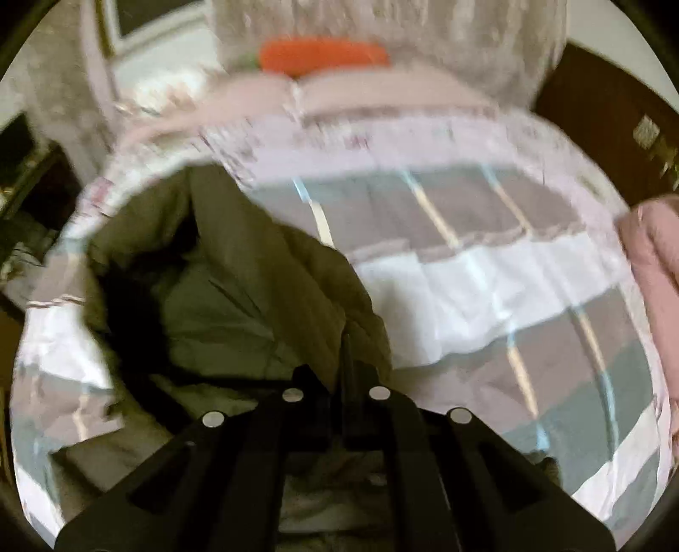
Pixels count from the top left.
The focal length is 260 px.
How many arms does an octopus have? An octopus has eight arms.
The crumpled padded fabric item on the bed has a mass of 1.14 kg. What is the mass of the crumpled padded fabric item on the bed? Its mass is 1.14 kg.
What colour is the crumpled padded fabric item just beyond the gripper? It is dark olive green.
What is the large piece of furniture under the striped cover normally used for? Sleeping or resting
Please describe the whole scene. The camera looks down over a bed with a striped cover, with pillows at the far end and a curtain behind them. A crumpled padded item of fabric lies on the near left part of the bed. The dark gripper reaches in from the bottom of the view, and there is dark furniture on either side.
How far is the orange cushion @ 323,55 from where the picture was taken? It's roughly 0.702 m from the lens.
depth from camera for the spot at pixel 366,111 Looks like 0.643 m.
